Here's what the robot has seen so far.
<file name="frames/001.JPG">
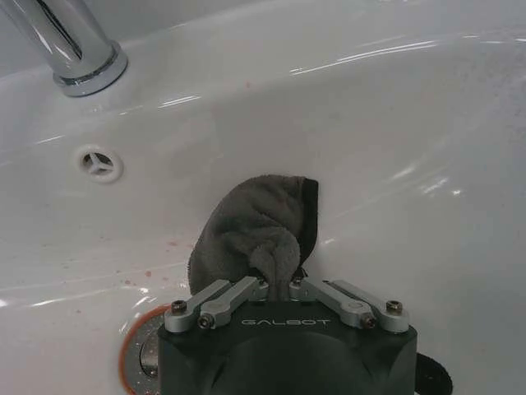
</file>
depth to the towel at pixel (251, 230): 198 millimeters
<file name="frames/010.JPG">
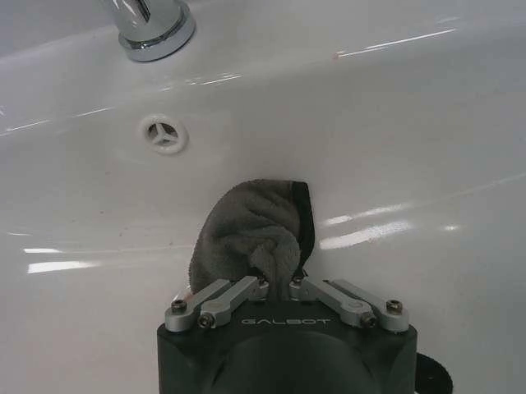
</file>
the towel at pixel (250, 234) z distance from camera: 198 millimeters
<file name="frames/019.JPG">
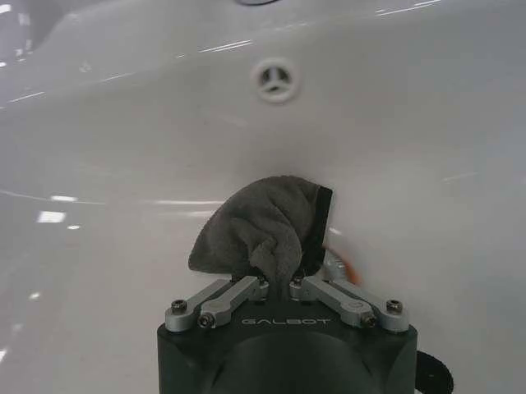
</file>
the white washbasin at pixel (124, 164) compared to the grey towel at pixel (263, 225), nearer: The grey towel
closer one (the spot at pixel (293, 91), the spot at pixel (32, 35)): The spot at pixel (293, 91)
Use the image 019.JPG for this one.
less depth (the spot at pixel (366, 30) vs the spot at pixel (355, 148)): The spot at pixel (366, 30)
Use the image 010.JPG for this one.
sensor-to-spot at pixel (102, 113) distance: 184 millimeters
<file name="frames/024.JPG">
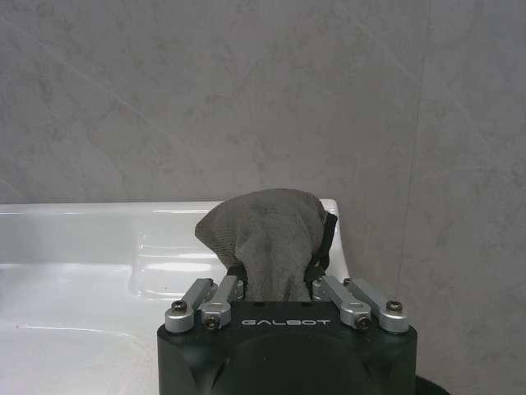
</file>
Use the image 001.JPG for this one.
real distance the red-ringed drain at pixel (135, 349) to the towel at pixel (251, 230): 124 millimeters
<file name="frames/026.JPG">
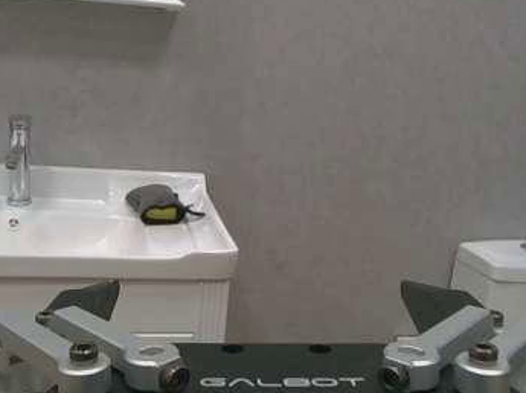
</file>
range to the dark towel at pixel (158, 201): 1194 millimeters
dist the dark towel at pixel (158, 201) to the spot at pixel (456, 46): 825 millimeters
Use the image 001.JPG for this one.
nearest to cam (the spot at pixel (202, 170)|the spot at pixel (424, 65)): The spot at pixel (424, 65)
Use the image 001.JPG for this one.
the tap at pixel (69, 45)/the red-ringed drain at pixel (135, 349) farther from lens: The red-ringed drain
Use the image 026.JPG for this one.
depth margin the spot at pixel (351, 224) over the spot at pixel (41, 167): 210 millimeters
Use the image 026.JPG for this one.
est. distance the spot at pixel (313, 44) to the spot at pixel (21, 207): 745 millimeters
